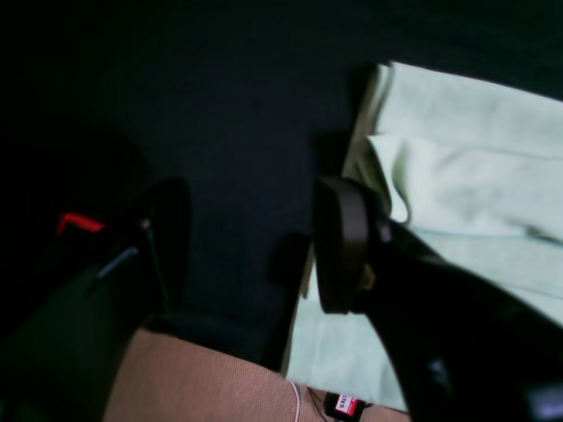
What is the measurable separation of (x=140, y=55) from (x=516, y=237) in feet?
0.869

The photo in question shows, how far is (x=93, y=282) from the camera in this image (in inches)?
2.49

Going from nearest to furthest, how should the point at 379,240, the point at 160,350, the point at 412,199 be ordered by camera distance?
the point at 379,240 < the point at 412,199 < the point at 160,350

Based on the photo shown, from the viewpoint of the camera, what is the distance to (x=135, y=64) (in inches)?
8.01

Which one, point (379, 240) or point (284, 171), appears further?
point (284, 171)

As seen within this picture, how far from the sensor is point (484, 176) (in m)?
0.199

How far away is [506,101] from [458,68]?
0.109ft

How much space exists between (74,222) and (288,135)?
15.6cm

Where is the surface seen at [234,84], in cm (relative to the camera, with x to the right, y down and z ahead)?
(-3.1, -8.1, 20.3)

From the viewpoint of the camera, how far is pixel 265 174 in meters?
0.207

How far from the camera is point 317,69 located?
0.658 feet

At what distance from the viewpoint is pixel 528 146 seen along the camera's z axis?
19.9 cm

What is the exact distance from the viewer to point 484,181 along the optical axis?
199 mm

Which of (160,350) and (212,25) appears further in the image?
(160,350)

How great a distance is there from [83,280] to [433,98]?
0.200 m

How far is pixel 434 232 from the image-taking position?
200 millimetres

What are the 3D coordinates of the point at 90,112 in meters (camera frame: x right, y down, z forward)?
(-0.130, -0.066, 0.206)

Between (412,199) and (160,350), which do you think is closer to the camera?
(412,199)

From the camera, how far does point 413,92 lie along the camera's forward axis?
19.1cm

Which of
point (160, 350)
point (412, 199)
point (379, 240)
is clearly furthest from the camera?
point (160, 350)

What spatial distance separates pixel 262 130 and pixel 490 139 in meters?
0.137

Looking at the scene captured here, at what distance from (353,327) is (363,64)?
0.167 metres

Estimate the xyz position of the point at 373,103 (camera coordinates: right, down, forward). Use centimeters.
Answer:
(5.4, -6.4, 19.6)
